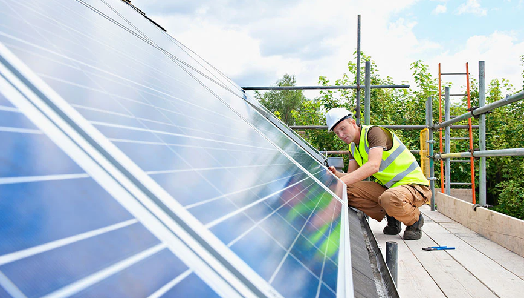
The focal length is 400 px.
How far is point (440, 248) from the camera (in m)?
3.496
